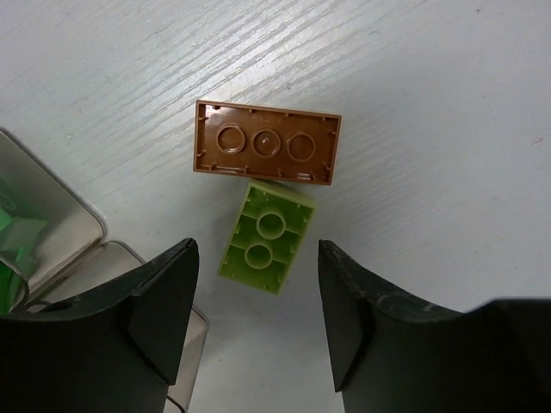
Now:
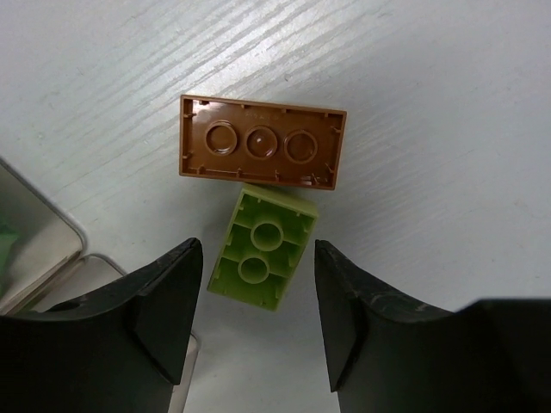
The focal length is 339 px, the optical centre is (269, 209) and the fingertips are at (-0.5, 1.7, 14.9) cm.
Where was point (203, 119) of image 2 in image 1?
[215, 122]
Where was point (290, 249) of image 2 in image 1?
[291, 238]
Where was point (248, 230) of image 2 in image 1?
[254, 220]
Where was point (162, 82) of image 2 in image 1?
[179, 89]
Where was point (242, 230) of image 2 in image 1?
[248, 220]
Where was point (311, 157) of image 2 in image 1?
[310, 156]
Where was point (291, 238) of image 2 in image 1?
[292, 228]
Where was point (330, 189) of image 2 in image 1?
[327, 185]
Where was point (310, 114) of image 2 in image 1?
[309, 117]
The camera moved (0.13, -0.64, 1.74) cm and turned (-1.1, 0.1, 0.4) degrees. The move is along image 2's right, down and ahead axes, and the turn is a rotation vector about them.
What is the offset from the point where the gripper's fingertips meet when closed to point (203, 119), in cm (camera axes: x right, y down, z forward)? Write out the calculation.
Same point in image 1: (215, 122)
Lens distortion: small
Corrected for the turn = (215, 122) rotated by (1.1, -0.1, -0.4) degrees = (213, 115)
Disparity in x = 213 − 203 = 10 px
Pixels from centre = 213 − 269 = -56 px
Depth = (focal length × move right − pixels from centre × move ahead) ÷ disparity = (339 × 0.13 − (-56) × 1.74) ÷ 10 = (44.07 − (-97.44)) ÷ 10 = 141.51 ÷ 10 = 14.2 cm
Right of the camera = (x − centre x) × depth ÷ focal length = (203 − 269) × 14.2 ÷ 339 = -2.8 cm
Down from the camera = (y − centre y) × depth ÷ focal length = (119 − 209) × 14.2 ÷ 339 = -3.8 cm
Offset = (right, down, depth) − fingertips = (-2.8, -3.8, 14.2) − (-0.5, 1.7, 14.9) = (-2.3, -5.5, -0.7) cm
Would closing now pinch that exact spot? no
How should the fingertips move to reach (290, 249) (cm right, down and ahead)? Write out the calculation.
Same point in image 1: (291, 238)
Lens distortion: small
Corrected for the turn = (291, 238) rotated by (1.1, -0.1, -0.4) degrees = (291, 231)
Disparity in y = 231 − 249 = -18 px
Pixels from centre = 231 − 209 = 22 px
Depth = (focal length × move down − pixels from centre × move ahead) ÷ disparity = (339 × (-0.64) − 22 × 1.74) ÷ (-18) = (-216.96 − 38.28) ÷ (-18) = -255.24 ÷ (-18) = 14.2 cm
Right of the camera = (x − centre x) × depth ÷ focal length = (290 − 269) × 14.2 ÷ 339 = 0.9 cm
Down from the camera = (y − centre y) × depth ÷ focal length = (249 − 209) × 14.2 ÷ 339 = 1.7 cm
Offset = (right, down, depth) − fingertips = (0.9, 1.7, 14.2) − (-0.5, 1.7, 14.9) = (1.4, 0.0, -0.7) cm
Would closing now pinch that exact spot? yes
